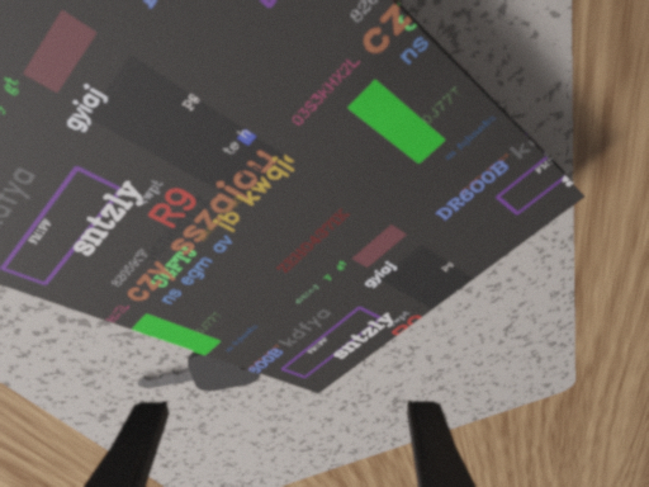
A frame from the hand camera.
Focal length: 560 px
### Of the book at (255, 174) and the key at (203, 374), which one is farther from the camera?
I think the key.

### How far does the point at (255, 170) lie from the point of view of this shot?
That's 14.5 centimetres.

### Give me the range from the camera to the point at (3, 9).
The point at (3, 9) sits about 10.8 centimetres away.

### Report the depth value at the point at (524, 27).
14.6 centimetres or so.

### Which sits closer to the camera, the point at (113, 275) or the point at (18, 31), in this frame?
The point at (18, 31) is closer.

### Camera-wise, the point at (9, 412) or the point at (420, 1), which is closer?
the point at (420, 1)

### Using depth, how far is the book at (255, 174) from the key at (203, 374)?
It comes to 10.8 centimetres.

